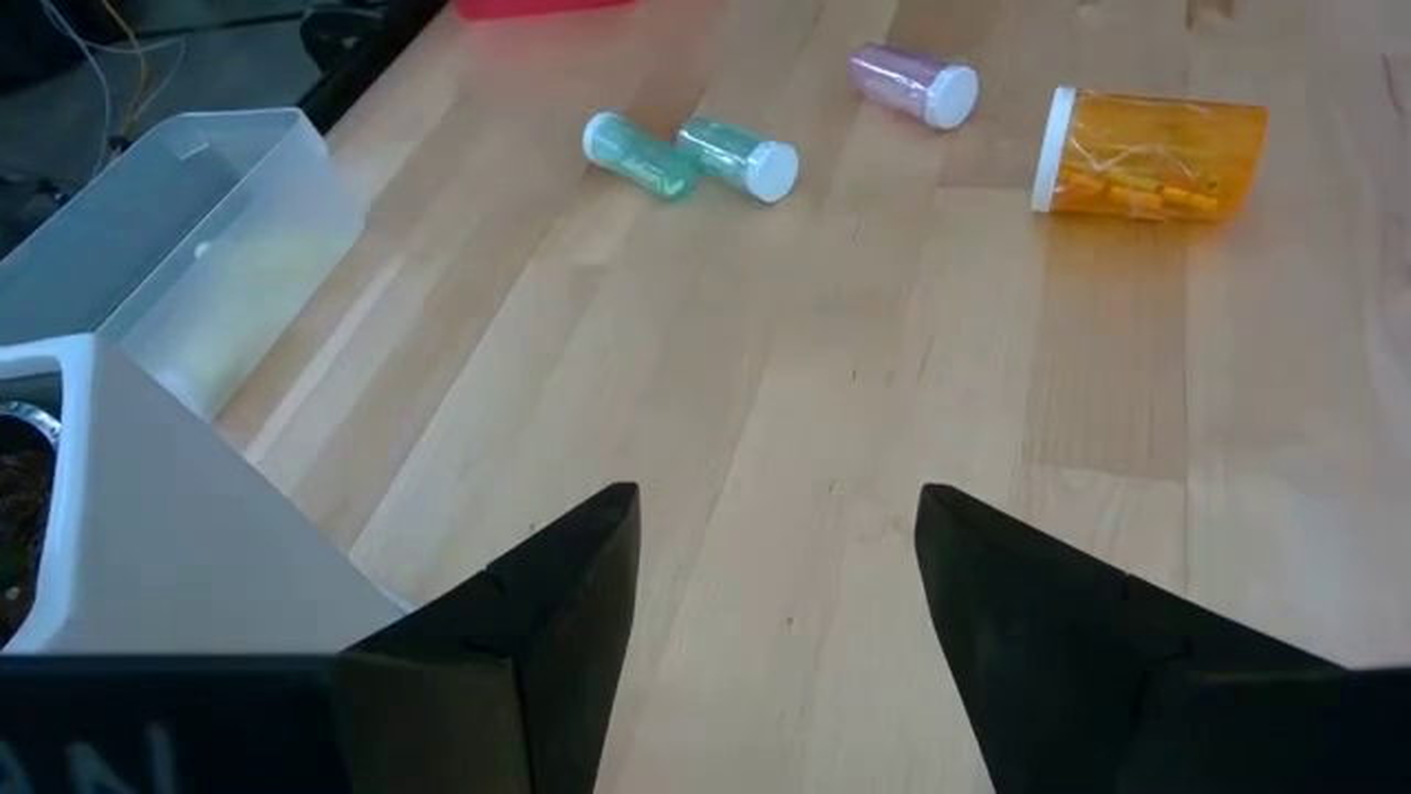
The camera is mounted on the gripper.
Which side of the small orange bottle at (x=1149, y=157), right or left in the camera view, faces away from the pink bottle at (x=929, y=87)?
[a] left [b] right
b
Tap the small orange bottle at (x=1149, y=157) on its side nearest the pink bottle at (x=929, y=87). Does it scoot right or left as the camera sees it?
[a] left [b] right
b
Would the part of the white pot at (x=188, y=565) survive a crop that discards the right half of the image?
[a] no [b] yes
b
